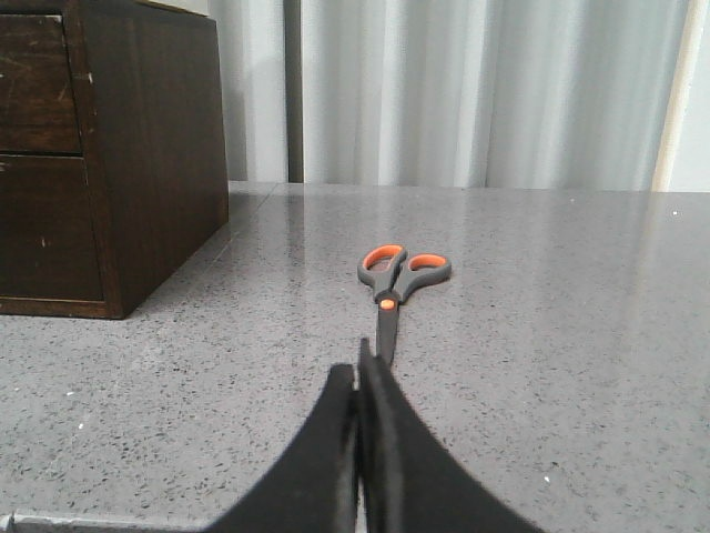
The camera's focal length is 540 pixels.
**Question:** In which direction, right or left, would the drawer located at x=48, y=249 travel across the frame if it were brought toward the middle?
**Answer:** right

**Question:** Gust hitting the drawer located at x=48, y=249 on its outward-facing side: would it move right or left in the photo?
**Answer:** right

